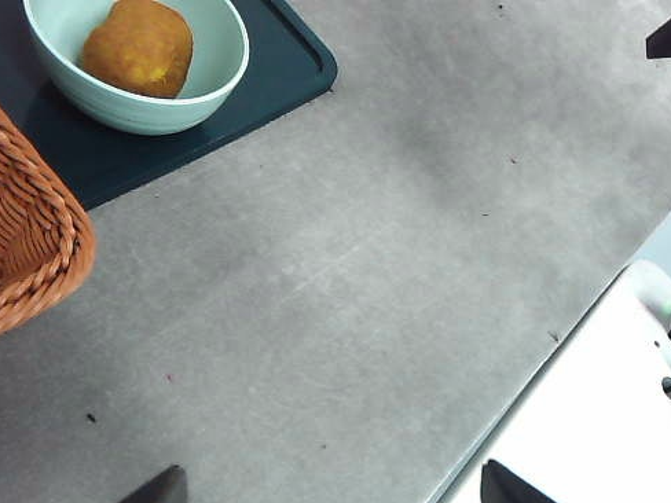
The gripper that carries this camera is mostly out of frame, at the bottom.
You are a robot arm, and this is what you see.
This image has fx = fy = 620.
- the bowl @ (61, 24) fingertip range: 35.8 cm.
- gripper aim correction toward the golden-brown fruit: Left 11.1 cm, up 9.4 cm.
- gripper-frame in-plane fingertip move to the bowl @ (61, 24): Left 16.1 cm, up 11.1 cm.
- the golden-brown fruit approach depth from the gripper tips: 27.5 cm.
